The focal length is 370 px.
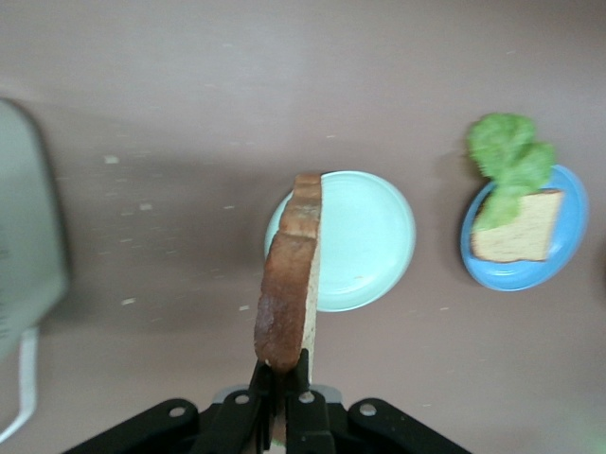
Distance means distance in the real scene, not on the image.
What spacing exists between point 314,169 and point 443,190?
0.621ft

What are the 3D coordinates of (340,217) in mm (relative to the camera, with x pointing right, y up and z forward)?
(46, 19, 495)

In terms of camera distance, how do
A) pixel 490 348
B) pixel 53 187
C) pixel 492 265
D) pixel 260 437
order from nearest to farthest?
pixel 260 437 < pixel 53 187 < pixel 492 265 < pixel 490 348

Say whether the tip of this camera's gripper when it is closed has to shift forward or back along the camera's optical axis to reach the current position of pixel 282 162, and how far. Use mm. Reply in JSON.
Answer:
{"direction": "forward", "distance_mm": 302}

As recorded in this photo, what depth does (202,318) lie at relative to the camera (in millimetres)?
513

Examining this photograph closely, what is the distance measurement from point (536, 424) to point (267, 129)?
0.752 metres

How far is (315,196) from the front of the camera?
0.550 ft

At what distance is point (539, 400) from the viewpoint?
689mm

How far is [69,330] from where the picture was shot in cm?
48.5

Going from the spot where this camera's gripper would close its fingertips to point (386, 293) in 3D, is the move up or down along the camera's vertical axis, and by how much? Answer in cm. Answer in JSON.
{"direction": "down", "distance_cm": 3.2}

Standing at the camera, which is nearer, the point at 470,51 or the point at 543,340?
the point at 470,51

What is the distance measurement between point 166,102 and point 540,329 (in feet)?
2.251

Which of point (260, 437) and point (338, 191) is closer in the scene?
point (260, 437)

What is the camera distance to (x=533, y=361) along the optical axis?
65.4 centimetres

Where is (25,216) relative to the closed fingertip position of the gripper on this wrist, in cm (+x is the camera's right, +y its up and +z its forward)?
(-26.5, 7.7, 19.2)

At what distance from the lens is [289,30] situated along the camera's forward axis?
0.421m

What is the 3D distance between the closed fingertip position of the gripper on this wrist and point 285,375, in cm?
2.6

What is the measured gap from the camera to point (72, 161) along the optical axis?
1.384ft

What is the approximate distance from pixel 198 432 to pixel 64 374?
0.517 meters

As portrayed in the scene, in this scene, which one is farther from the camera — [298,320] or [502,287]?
[502,287]

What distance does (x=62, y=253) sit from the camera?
0.433 m

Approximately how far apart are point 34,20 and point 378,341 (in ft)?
1.944

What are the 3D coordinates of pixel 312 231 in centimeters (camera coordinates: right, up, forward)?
(0.3, 0.0, 15.8)

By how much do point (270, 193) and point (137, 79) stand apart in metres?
0.199

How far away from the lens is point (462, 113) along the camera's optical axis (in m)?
0.489

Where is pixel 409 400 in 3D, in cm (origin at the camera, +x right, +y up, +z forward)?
(17.9, -29.4, 63.2)

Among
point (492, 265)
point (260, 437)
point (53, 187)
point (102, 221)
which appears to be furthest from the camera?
point (492, 265)
